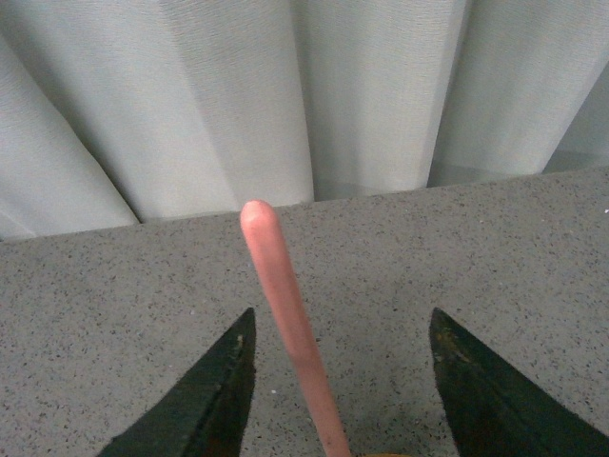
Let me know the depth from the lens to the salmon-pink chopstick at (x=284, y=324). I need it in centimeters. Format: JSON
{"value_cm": 8.1}
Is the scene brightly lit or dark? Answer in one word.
Bright
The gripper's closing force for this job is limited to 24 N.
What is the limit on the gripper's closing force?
The closing force is limited to 24 N.
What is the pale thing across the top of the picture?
A whitish, curtain-like folded backdrop
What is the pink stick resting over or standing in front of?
A grey speckled surface
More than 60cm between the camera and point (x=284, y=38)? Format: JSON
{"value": false}
